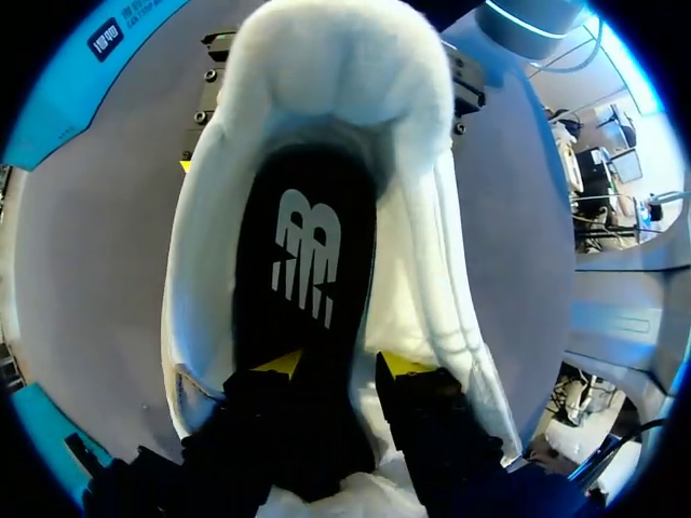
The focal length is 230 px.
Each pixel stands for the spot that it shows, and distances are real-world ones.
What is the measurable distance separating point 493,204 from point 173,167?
0.846ft

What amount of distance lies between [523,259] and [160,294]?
30.3 centimetres

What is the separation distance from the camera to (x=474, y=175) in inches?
6.30

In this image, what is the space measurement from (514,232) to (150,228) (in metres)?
0.299

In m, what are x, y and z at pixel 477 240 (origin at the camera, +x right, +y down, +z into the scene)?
(0.107, -0.019, 0.159)

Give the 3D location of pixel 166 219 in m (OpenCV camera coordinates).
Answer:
(-0.120, -0.031, 0.119)

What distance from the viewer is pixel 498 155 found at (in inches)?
6.61

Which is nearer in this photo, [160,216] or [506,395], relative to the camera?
[160,216]

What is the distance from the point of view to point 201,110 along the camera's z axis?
0.209 ft

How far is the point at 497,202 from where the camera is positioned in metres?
0.164

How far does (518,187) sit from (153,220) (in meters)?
0.320

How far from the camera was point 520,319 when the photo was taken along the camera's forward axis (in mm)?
170

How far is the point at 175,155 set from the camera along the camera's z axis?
119 mm

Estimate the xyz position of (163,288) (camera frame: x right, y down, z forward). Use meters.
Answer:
(-0.121, 0.016, 0.118)

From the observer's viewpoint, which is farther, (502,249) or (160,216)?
(502,249)

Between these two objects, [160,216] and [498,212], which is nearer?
[160,216]

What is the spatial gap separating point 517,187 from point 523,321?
0.442 feet

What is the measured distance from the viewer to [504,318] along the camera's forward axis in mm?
165

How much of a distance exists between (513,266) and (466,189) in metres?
0.084

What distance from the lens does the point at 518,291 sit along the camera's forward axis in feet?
0.553

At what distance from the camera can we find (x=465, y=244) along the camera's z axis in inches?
6.15
